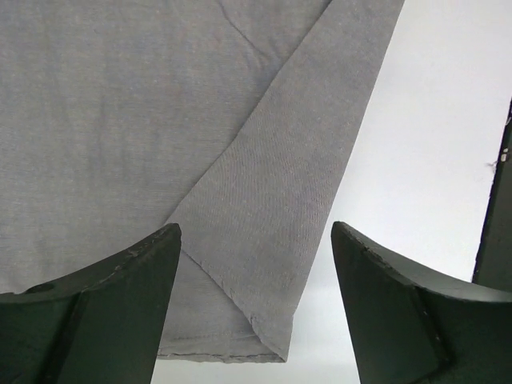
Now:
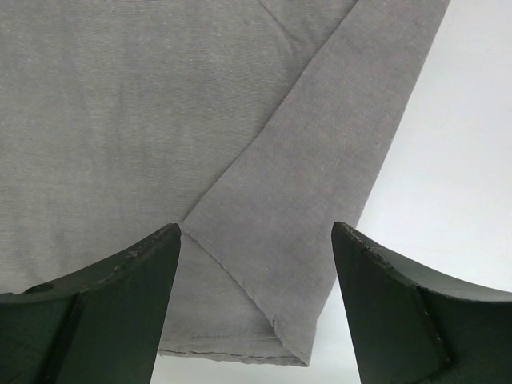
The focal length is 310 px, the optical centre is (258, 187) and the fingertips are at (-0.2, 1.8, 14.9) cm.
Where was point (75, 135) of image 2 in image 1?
[58, 145]
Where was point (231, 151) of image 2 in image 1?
[207, 158]
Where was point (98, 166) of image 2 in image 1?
[80, 175]
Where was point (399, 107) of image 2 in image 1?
[358, 114]
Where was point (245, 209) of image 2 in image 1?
[221, 211]
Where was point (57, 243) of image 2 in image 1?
[39, 250]
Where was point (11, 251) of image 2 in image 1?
out of view
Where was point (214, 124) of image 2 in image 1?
[191, 133]
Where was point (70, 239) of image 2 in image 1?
[53, 246]
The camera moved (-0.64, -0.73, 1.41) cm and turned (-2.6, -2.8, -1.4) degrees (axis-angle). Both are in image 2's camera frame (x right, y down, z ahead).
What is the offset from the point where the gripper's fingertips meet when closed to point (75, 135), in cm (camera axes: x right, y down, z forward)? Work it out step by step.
Same point in image 1: (58, 145)
Lens distortion: small
With the camera's turn undone = (58, 145) rotated by (2.6, 2.8, 1.4) degrees = (79, 127)
Shift in y = 127 − 135 = -8 px, too small to triangulate
Depth by eye ≈ 19.3 cm
Right of the camera = (x − centre x) × depth ÷ focal length = (75 − 258) × 19.3 ÷ 310 = -11.4 cm
Down from the camera = (y − centre y) × depth ÷ focal length = (135 − 187) × 19.3 ÷ 310 = -3.2 cm
From the fingertips = (right, down, depth) − fingertips = (-11.4, -3.2, 19.3) − (-0.2, 1.8, 14.9) = (-11.2, -5.0, 4.4) cm
Between the fingers? no
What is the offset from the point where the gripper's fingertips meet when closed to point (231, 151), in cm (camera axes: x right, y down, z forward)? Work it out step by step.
Same point in image 1: (207, 158)
Lens distortion: small
With the camera's turn undone = (207, 158) rotated by (2.6, 2.8, 1.4) degrees = (223, 143)
Shift in x = 223 − 231 = -8 px, too small to triangulate
Depth by eye ≈ 18.7 cm
Right of the camera = (x − centre x) × depth ÷ focal length = (231 − 258) × 18.7 ÷ 310 = -1.6 cm
Down from the camera = (y − centre y) × depth ÷ focal length = (151 − 187) × 18.7 ÷ 310 = -2.2 cm
From the fingertips = (right, down, depth) − fingertips = (-1.6, -2.2, 18.7) − (-0.2, 1.8, 14.9) = (-1.4, -4.0, 3.8) cm
Between the fingers? no
